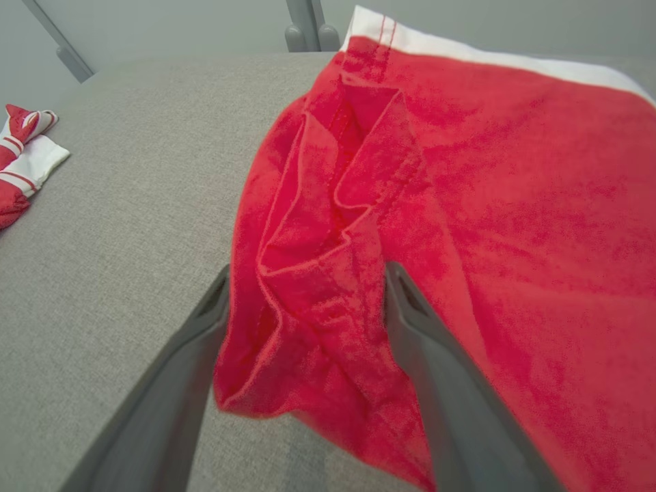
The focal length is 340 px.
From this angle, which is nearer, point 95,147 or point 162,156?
point 162,156

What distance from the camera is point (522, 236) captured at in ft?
0.35

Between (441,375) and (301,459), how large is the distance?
0.286ft

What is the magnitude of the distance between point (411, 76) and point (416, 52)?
0.44 inches

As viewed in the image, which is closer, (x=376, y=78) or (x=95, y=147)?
(x=376, y=78)

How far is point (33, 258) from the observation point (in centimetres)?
23.4

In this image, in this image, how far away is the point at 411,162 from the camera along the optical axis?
11.6cm

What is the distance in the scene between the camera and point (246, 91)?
0.29m

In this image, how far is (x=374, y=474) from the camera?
121mm

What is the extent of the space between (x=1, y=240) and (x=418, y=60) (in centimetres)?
34.4

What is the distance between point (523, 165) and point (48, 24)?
1319 mm

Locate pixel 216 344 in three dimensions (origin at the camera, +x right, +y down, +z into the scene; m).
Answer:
(-0.027, 0.024, 0.079)

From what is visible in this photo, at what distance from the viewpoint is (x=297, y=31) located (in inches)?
23.47

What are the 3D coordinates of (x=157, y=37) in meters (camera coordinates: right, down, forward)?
(-0.407, -0.502, 0.766)

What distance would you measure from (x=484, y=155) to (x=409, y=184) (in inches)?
1.02

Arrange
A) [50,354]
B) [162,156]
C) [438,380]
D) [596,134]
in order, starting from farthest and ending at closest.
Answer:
[162,156] → [50,354] → [596,134] → [438,380]

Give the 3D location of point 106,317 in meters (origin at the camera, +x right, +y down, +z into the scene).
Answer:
(-0.129, 0.042, 0.186)

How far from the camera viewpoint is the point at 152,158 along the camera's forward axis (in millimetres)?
259

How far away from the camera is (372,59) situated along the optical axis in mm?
135

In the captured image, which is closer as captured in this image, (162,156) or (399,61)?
(399,61)

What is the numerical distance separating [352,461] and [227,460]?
0.05 meters

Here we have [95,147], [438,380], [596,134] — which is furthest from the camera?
[95,147]

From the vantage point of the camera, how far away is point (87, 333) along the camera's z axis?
0.18 m
